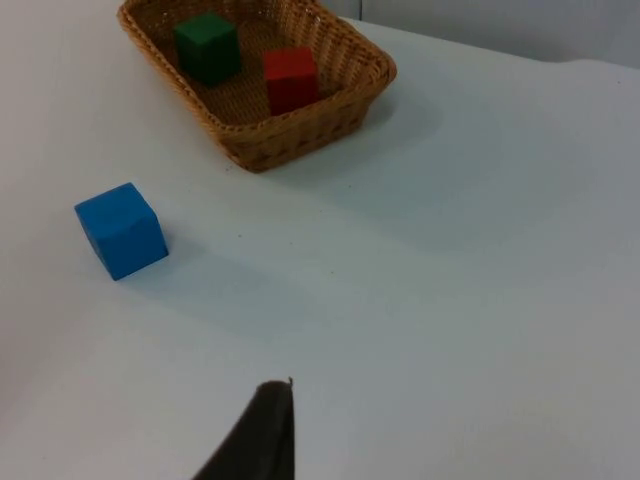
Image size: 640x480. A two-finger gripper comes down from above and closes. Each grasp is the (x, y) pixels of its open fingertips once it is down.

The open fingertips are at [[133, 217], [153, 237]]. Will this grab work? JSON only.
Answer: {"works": false, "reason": "too_narrow"}

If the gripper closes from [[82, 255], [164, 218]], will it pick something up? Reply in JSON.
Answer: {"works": true}

